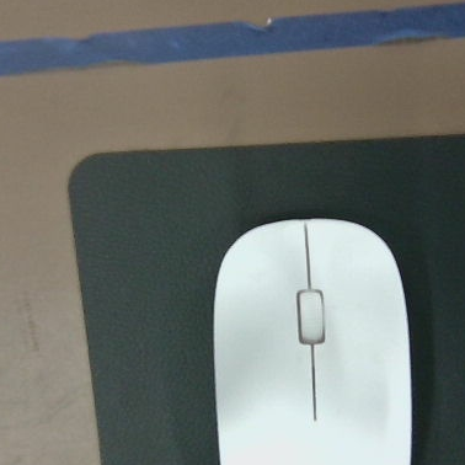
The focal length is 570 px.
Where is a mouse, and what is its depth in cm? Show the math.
Position in the image: (313, 345)
Opposite edges: (215, 391), (410, 386)
Size in the image = sqrt((410 - 215)^2 + (391 - 386)^2) = 195 px
True size ≈ 5.8 cm
Distance = focal length * true size / size in the image = 570 * 5.8 / 195 = 17.0 cm
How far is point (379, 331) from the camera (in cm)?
16.8
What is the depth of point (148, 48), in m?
0.171
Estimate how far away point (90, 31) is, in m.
0.170
